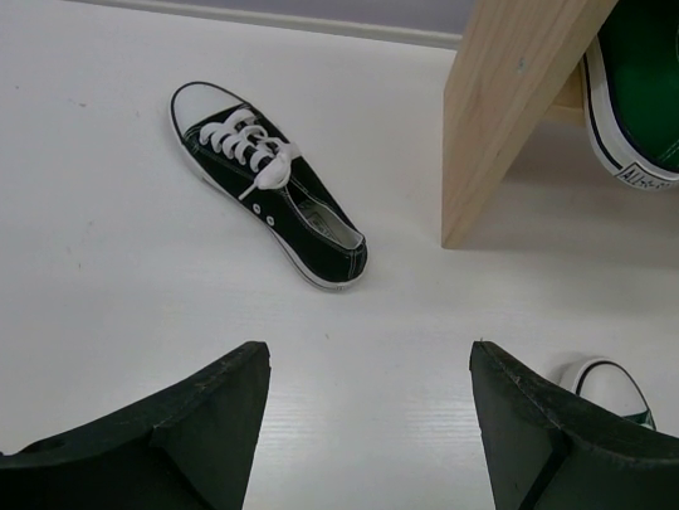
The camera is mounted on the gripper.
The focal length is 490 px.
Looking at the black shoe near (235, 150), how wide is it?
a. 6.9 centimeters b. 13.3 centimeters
a.
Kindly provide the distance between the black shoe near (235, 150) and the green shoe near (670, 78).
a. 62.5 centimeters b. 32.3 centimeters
b.
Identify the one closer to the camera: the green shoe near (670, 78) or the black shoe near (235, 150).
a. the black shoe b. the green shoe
b.
